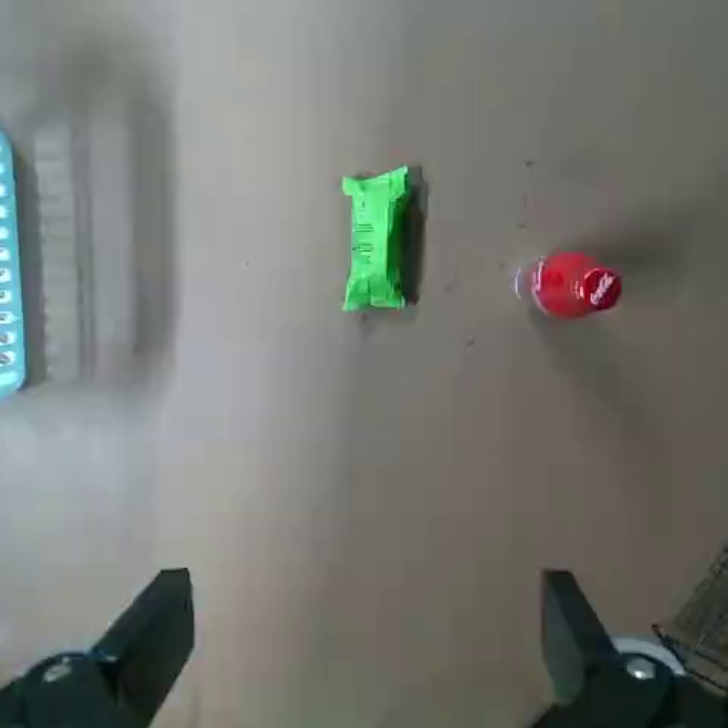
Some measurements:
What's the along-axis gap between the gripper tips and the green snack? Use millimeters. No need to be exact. 375 millimeters
